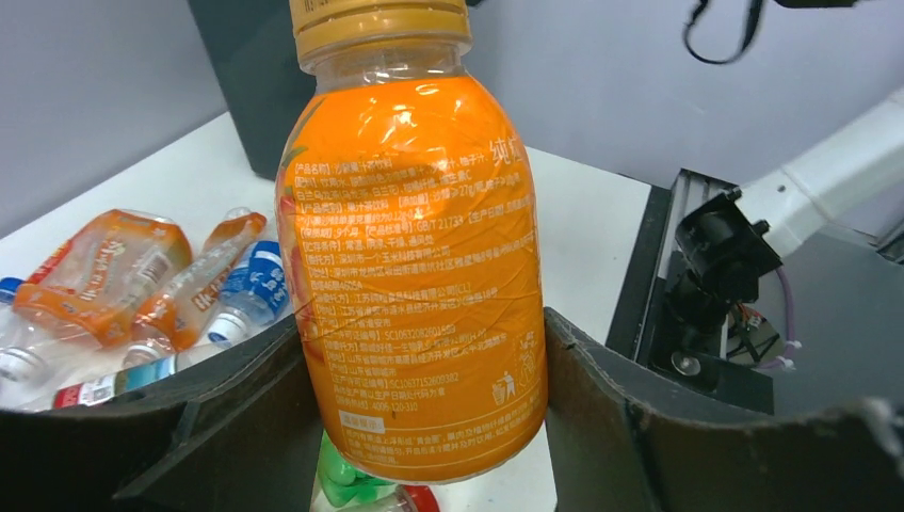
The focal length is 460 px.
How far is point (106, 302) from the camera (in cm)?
45.0
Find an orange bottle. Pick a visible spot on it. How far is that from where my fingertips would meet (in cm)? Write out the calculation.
Where the fingertips would meet: pixel (433, 314), depth ≈ 14.9 cm
Orange bottle: pixel (406, 184), depth ≈ 8.9 cm
Forward = object depth - fingertip depth = 8.9 - 14.9 = -6.0 cm
Right of the fingertips ≈ -0.3 cm
Down from the fingertips ≈ -3.2 cm
Straight-line distance = sqrt(forward^2 + right^2 + down^2) = sqrt((-6.0)^2 + (-0.3)^2 + (-3.2)^2) = 6.8 cm
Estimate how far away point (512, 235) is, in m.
0.099
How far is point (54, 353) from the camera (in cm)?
42.7
